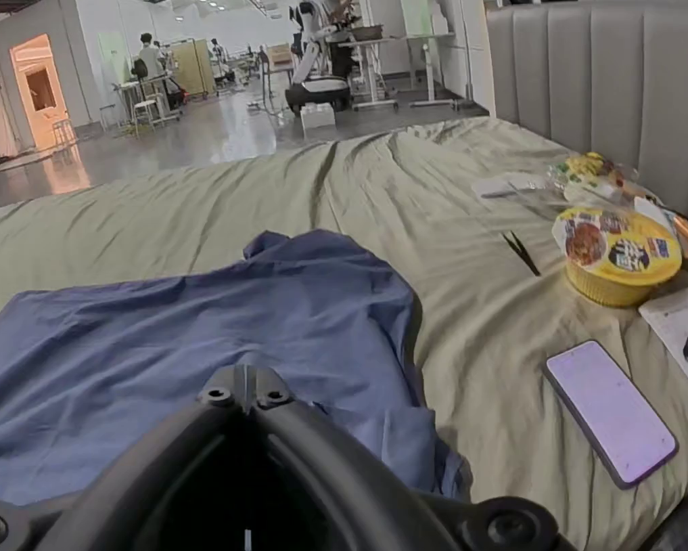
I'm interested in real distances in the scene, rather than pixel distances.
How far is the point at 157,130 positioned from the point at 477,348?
563.6cm

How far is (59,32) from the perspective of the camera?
4.554 metres

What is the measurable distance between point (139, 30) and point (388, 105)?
17.820 ft

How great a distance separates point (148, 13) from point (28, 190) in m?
4.705

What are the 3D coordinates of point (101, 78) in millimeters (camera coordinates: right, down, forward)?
(-4289, -3529, 5306)

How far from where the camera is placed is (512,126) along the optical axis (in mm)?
1019

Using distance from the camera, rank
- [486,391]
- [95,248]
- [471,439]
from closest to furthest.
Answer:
[471,439] → [486,391] → [95,248]

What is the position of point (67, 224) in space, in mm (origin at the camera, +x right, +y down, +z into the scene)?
(-713, -113, 816)

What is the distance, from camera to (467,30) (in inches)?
112.71

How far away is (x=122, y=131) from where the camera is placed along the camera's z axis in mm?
5068

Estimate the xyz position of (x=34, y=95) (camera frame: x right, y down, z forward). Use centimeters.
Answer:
(-590.4, -336.4, 512.2)

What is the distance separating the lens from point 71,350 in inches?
16.66

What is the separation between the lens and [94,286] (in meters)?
0.553

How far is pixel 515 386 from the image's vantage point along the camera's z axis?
0.362 meters

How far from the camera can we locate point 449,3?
3.065 meters

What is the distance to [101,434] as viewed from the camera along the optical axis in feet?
1.071

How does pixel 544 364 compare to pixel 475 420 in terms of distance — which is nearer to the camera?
pixel 475 420

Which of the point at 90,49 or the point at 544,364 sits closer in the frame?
the point at 544,364

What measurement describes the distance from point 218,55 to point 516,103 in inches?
261.87

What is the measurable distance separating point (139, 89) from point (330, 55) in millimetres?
3647

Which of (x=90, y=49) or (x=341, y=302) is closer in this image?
(x=341, y=302)

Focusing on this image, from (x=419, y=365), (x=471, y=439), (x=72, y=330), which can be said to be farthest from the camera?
(x=72, y=330)

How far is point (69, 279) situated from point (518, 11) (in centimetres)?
126.0
